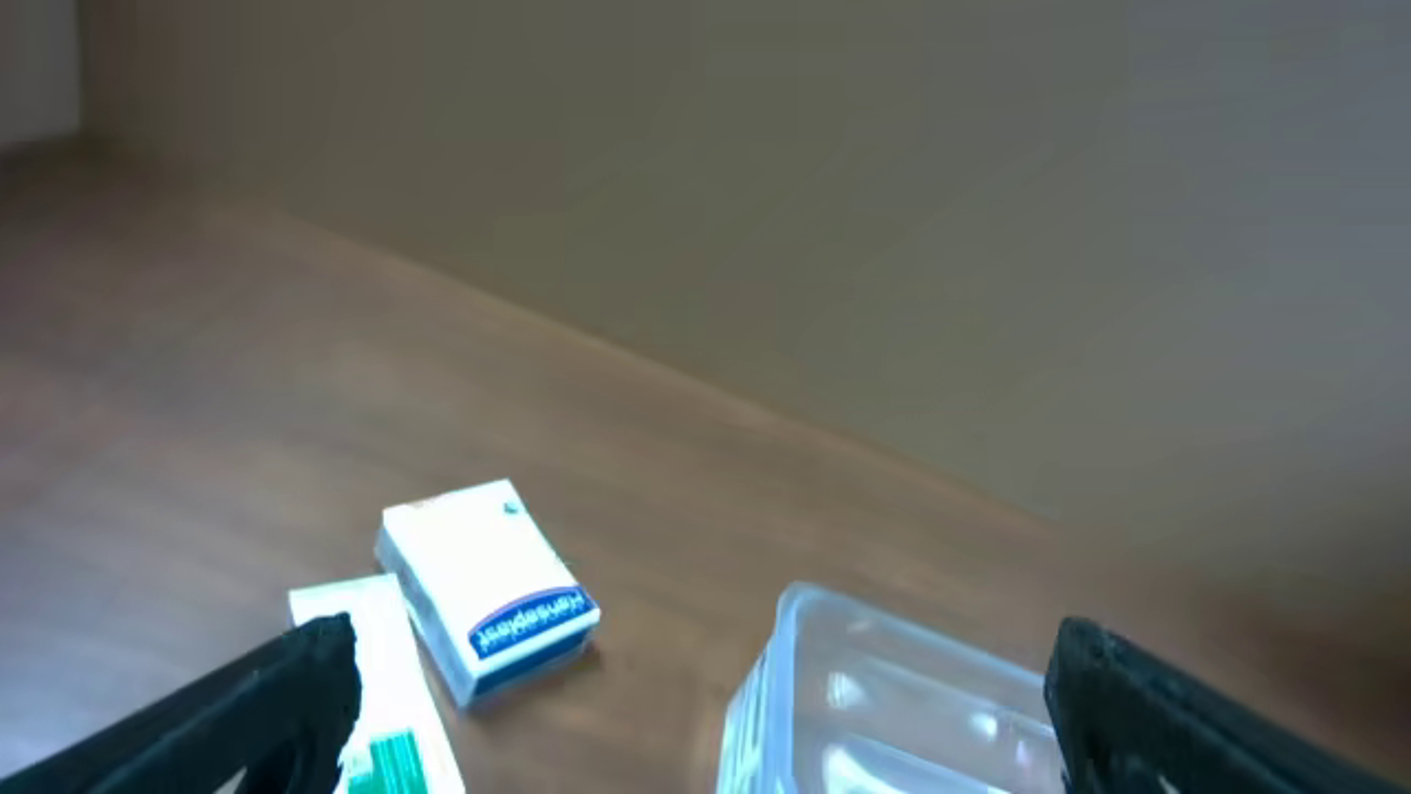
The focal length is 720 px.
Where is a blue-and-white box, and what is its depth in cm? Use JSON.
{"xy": [501, 607], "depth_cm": 36.3}
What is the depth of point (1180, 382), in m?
0.636
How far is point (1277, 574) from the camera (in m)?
0.742
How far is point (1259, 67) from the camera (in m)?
0.499
